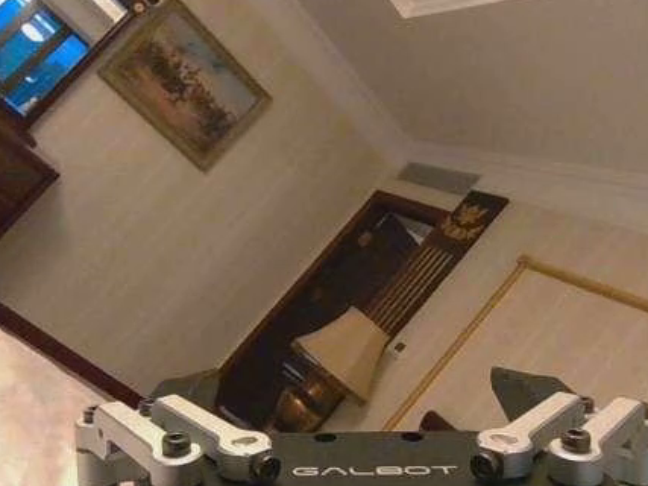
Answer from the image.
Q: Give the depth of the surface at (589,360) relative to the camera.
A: The surface at (589,360) sits 6.9 feet from the camera.
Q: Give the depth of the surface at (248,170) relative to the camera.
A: The surface at (248,170) sits 11.6 feet from the camera.
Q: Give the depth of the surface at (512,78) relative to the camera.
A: The surface at (512,78) sits 8.3 feet from the camera.
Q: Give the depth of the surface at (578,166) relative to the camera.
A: The surface at (578,166) sits 9.0 feet from the camera.
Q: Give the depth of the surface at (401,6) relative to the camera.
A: The surface at (401,6) sits 8.8 feet from the camera.
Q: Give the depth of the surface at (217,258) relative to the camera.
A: The surface at (217,258) sits 11.8 feet from the camera.
